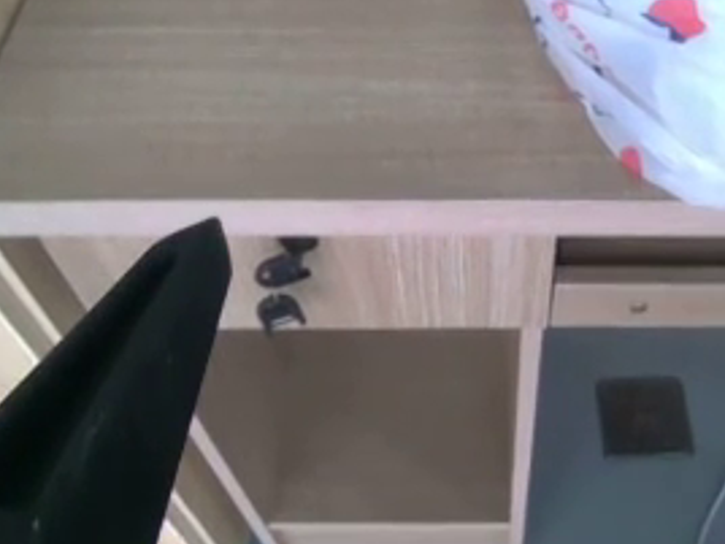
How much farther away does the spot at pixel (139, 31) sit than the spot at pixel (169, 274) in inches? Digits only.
16.7
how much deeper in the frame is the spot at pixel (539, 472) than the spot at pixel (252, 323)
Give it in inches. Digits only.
19.0
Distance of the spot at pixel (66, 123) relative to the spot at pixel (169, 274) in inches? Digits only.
16.3
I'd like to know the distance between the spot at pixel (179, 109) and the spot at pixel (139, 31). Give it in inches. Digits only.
2.8
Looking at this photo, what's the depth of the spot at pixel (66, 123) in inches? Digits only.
19.7
